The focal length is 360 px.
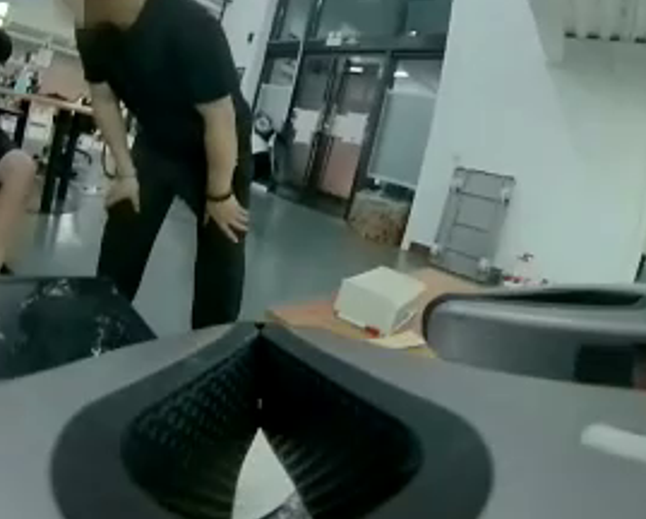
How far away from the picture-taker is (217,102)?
2.694 ft

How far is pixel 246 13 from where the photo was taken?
5.530 m

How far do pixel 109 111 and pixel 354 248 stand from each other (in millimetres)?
3351

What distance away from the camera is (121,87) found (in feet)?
2.608

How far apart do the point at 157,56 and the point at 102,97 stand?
0.907ft

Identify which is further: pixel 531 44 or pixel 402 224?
pixel 402 224

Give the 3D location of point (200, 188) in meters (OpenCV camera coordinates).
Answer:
(-0.382, -0.212, 1.078)

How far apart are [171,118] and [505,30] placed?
424.3cm

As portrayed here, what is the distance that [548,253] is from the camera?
142.65 inches

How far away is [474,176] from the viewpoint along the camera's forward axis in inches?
155.00

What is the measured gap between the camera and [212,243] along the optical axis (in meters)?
1.106

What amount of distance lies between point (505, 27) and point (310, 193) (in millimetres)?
3522

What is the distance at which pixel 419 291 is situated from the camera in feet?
3.270

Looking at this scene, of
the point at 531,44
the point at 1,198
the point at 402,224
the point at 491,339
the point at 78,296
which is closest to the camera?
the point at 491,339

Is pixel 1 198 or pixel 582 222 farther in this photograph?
pixel 582 222

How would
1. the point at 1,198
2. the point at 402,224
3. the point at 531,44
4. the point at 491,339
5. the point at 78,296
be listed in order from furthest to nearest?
the point at 402,224 → the point at 531,44 → the point at 1,198 → the point at 78,296 → the point at 491,339

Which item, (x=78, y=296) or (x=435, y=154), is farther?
(x=435, y=154)

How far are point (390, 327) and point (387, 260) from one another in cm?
314.2

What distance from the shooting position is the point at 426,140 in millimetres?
4543

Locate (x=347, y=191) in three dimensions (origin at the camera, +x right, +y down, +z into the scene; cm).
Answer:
(36.4, -97.8, 527.5)

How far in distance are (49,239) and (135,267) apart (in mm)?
1031

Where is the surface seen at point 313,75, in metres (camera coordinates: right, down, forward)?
(-0.081, -2.920, 5.322)

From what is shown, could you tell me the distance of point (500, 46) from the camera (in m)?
3.552
